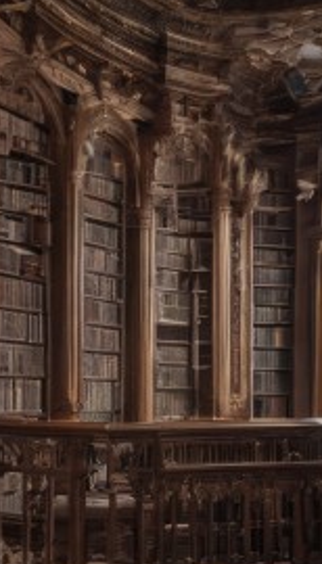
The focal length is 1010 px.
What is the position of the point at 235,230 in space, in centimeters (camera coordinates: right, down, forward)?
(70, -49, 962)

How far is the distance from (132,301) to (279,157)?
2.97 metres

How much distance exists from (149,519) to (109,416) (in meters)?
1.98

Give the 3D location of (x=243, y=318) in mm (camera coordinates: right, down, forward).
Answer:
(770, 340, 9536)

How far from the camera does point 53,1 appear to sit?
6.83 meters

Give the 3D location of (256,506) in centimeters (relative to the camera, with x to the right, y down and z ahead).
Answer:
(61, 144, 659)

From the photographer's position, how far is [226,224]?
9240mm

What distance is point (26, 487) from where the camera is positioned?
509 centimetres

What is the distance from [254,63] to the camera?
9.11m

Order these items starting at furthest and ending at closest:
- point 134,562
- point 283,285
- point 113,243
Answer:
point 283,285 > point 113,243 > point 134,562

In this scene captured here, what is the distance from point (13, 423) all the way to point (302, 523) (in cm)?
182

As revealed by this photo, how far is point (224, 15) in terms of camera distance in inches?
327

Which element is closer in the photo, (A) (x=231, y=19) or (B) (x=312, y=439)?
(B) (x=312, y=439)

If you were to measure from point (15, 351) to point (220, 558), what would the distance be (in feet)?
6.14

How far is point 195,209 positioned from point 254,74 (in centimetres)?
139

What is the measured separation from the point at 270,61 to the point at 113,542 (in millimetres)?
5346

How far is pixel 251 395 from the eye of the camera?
9699 millimetres

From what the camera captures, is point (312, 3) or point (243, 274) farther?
point (243, 274)

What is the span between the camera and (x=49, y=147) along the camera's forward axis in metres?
7.24

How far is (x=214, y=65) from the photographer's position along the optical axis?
8.85 meters

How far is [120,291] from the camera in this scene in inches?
324

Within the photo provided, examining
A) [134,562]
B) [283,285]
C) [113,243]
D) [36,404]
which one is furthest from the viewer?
[283,285]

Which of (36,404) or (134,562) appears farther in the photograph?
(36,404)
